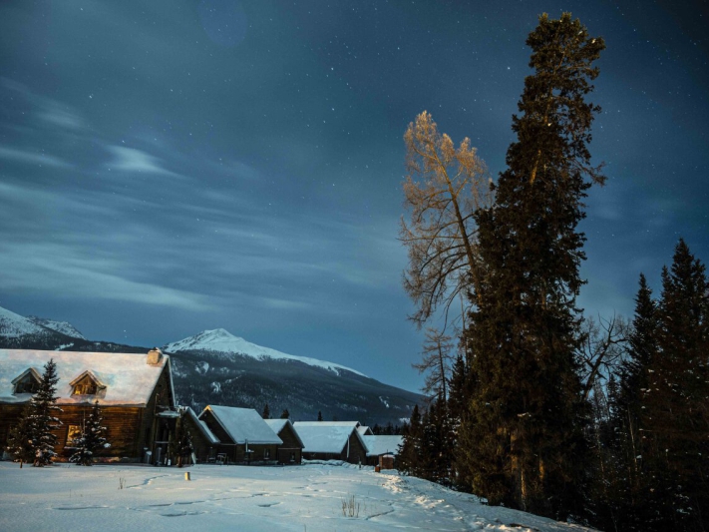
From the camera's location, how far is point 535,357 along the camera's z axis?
48.5ft

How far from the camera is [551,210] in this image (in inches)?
647

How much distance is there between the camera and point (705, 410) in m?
15.8

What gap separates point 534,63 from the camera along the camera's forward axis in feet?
57.6

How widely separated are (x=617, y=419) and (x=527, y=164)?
2884cm

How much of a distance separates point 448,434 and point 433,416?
1.80m

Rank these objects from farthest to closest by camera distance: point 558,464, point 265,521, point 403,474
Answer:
point 403,474 > point 558,464 > point 265,521

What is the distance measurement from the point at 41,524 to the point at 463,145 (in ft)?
60.4

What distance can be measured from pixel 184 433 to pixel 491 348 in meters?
27.5

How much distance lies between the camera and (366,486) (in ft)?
56.6

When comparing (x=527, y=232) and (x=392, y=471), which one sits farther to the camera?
(x=392, y=471)

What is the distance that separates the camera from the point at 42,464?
71.9 feet

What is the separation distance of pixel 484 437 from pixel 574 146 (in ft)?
35.9

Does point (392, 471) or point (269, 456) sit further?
point (269, 456)

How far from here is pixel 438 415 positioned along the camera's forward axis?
29.9 m

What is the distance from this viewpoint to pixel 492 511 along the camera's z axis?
42.0 ft

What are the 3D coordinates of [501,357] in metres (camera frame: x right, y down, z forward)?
(4.92, 3.08, 15.26)

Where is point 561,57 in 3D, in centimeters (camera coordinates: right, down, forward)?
(775, -779, 1706)

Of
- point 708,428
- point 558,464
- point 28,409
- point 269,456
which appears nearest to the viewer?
point 558,464

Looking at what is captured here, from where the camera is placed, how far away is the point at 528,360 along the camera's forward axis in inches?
586

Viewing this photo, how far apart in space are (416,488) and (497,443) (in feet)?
18.8

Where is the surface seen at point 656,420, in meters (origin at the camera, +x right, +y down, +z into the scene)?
(15.00, 7.68, 22.79)

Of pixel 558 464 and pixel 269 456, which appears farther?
pixel 269 456
